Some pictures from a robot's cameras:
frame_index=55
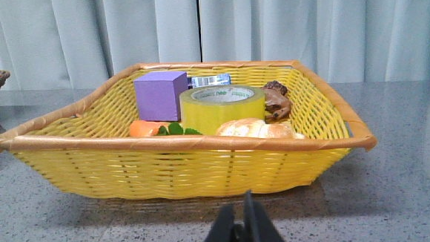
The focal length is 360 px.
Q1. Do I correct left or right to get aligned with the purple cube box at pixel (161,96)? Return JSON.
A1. {"estimate": "left"}

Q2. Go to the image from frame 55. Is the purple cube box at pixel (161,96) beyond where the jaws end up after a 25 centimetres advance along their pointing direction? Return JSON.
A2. {"estimate": true}

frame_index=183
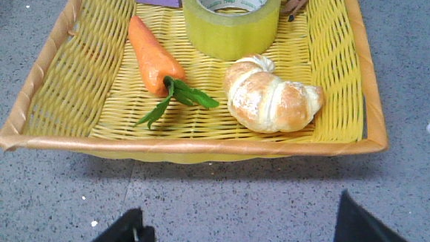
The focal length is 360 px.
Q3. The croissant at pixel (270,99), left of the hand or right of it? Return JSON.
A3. {"estimate": "right"}

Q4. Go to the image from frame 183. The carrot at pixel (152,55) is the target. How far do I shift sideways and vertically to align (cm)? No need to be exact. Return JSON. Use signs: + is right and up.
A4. {"right_cm": -9, "up_cm": 2}

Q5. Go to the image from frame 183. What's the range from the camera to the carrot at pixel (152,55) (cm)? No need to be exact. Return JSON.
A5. {"estimate_cm": 36}

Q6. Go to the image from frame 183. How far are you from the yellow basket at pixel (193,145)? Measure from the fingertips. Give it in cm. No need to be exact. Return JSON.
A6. {"estimate_cm": 15}

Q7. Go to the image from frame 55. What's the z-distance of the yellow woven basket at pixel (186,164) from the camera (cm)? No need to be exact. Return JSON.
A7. {"estimate_cm": 28}

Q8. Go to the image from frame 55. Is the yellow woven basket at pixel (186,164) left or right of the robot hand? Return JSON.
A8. {"estimate": "left"}

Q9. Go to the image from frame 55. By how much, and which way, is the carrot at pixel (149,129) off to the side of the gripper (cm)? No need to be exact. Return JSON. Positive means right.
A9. {"right_cm": -9}

